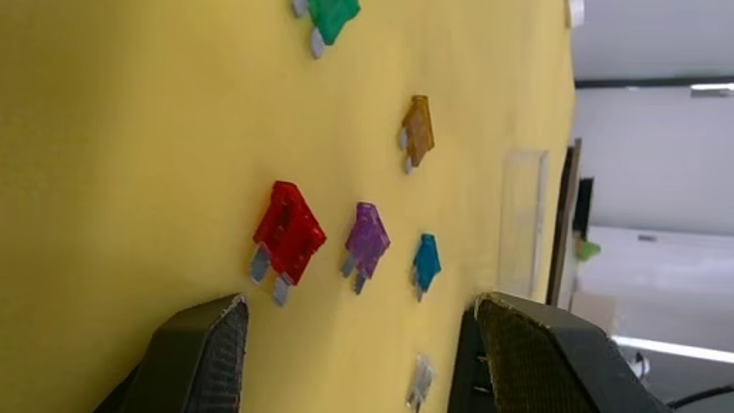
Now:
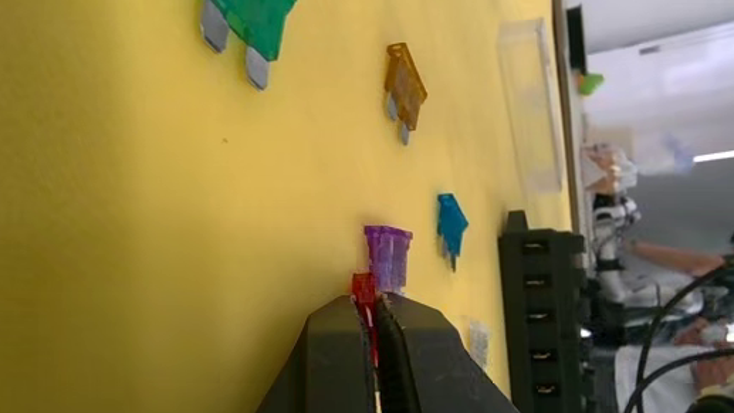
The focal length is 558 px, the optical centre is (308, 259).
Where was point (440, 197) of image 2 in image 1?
[423, 236]
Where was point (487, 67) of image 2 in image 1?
[492, 168]
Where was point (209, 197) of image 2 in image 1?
[258, 106]
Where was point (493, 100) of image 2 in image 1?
[490, 198]
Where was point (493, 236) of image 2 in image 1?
[460, 306]
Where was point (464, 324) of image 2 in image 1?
[413, 352]
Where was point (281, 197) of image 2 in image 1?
[304, 142]
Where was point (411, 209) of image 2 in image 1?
[396, 227]
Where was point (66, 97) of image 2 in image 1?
out of view
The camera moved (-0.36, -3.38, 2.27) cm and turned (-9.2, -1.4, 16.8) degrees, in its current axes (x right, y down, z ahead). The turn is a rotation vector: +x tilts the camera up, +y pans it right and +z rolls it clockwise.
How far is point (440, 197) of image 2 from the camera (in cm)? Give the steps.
Match in image 1: (423, 236)
Lens distortion: small
With the camera's turn undone = (423, 236) rotated by (9.2, 1.4, -16.8) degrees = (415, 110)
Disparity in y = 110 - 197 = -87 px
Pixels from centre = 110 - 259 = -149 px
Depth = (focal length * move down - pixels from centre * move ahead) / disparity = (558 * (-3.38) - (-149) * 2.27) / (-87) = (-1886.04 - (-338.23)) / (-87) = -1547.81 / (-87) = 17.8 cm
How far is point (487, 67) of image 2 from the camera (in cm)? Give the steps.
Match in image 1: (492, 168)
Lens distortion: small
With the camera's turn undone = (492, 168) rotated by (9.2, 1.4, -16.8) degrees = (467, 18)
Disparity in y = 18 - 67 = -49 px
Pixels from centre = 18 - 259 = -241 px
Depth = (focal length * move down - pixels from centre * move ahead) / disparity = (558 * (-3.38) - (-241) * 2.27) / (-49) = (-1886.04 - (-547.07)) / (-49) = -1338.97 / (-49) = 27.3 cm
